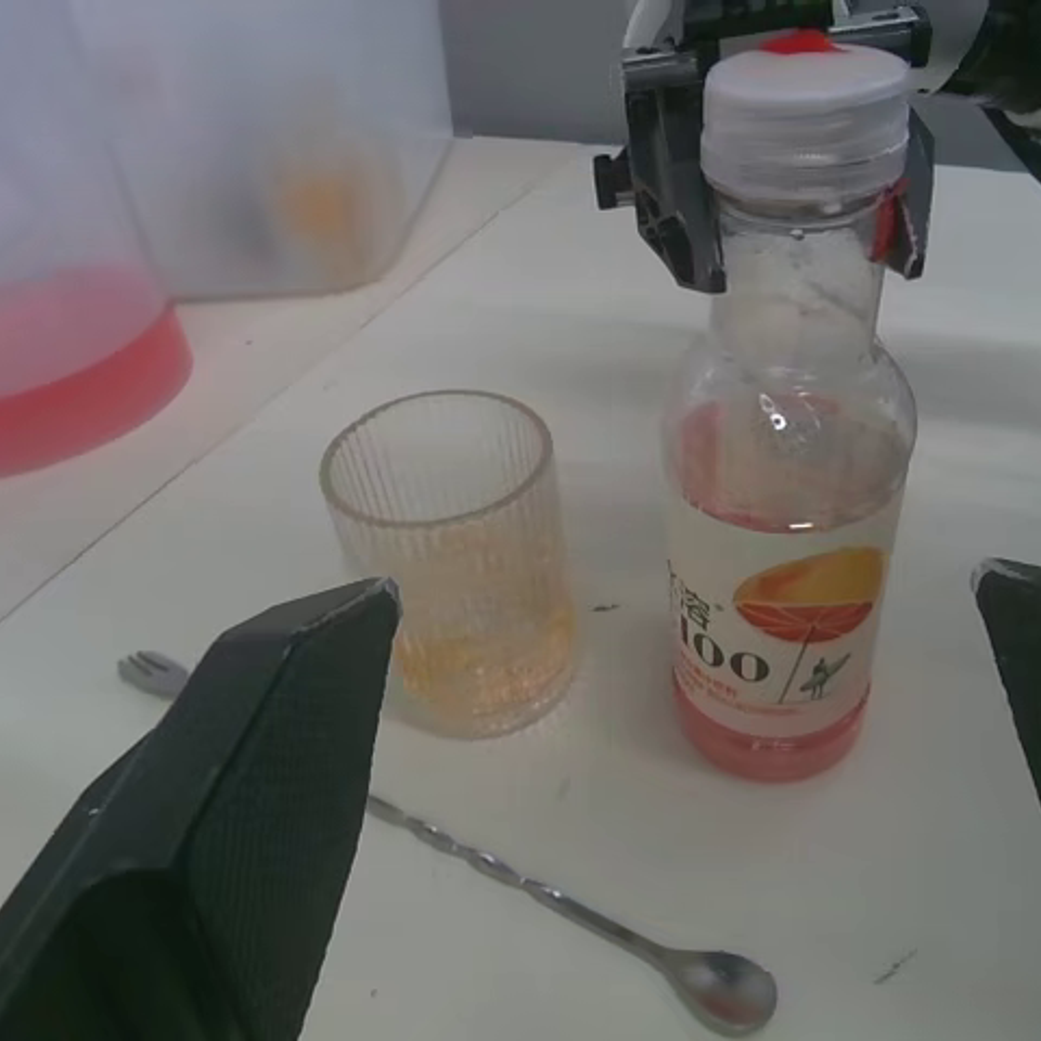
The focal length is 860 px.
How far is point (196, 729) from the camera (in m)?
0.065
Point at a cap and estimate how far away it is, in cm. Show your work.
Location: (801, 129)
Opposite edges: (705, 124), (907, 124)
Size in the image = 907 - 705 = 202 px
Actual size: about 3.7 cm
Depth = focal length * actual size / size in the image = 860 * 3.7 / 202 = 15.8 cm
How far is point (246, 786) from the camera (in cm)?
6.3
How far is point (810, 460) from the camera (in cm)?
19.3
